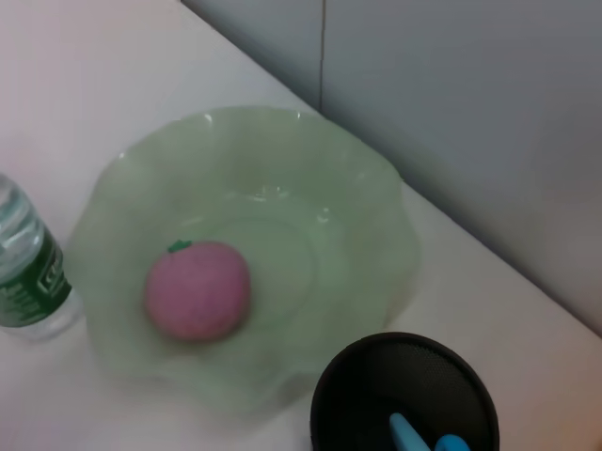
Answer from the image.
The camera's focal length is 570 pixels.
What's the 3D distance the holder located at (405, 394) to the fruit plate located at (357, 206)? Answer in a sentence. -> That's roughly 15.2 cm.
Tell me the width of the fruit plate in the real world. Tell me briefly. -> About 20.9 cm, judging by the image.
how far away is the holder from the camera in this shot
Tell me briefly. -> Approximately 28.7 cm.
From this vantage point, how far off is the fruit plate? Tell me briefly. -> Depth: 40.2 cm.
